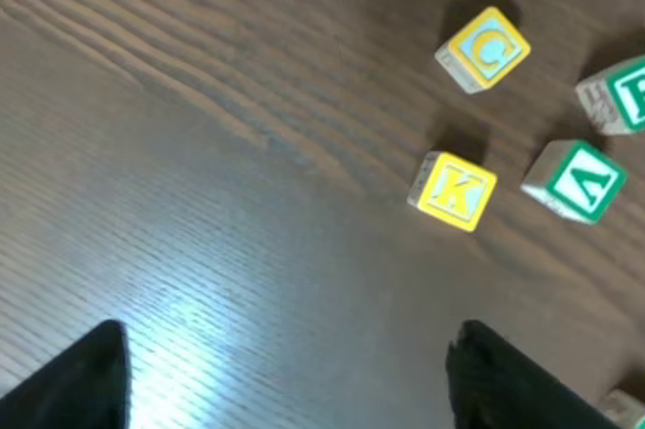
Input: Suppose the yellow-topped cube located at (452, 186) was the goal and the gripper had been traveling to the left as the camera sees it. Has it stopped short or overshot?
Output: Overshot
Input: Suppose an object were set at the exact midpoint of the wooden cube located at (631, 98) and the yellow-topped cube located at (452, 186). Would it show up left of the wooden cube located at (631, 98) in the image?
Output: Yes
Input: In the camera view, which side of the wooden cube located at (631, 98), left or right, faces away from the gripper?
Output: Right
